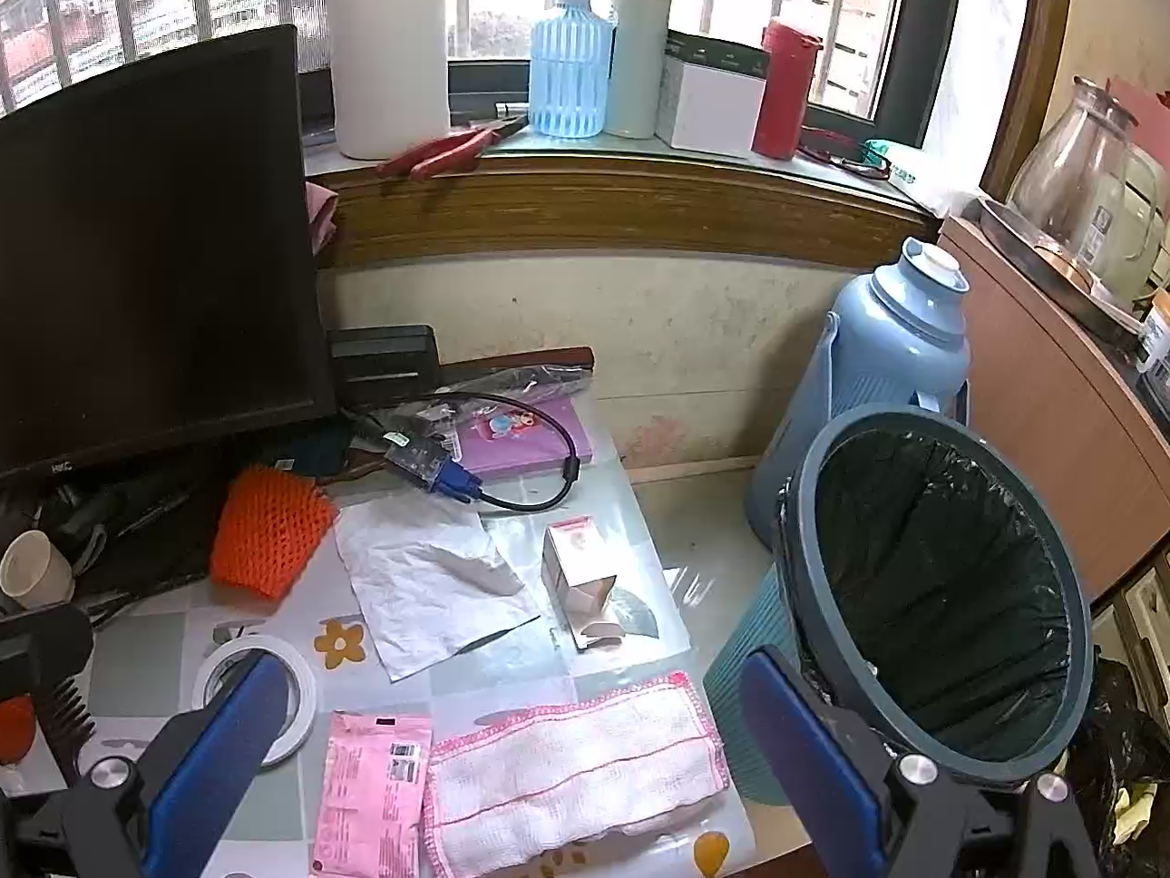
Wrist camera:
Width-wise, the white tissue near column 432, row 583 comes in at 116 millimeters.
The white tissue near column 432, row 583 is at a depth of 435 millimeters.
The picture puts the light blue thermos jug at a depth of 379 millimeters.
